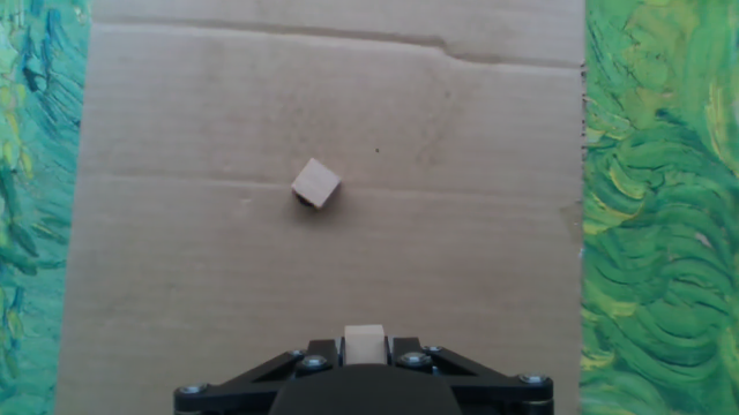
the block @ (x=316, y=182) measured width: 2.0 cm
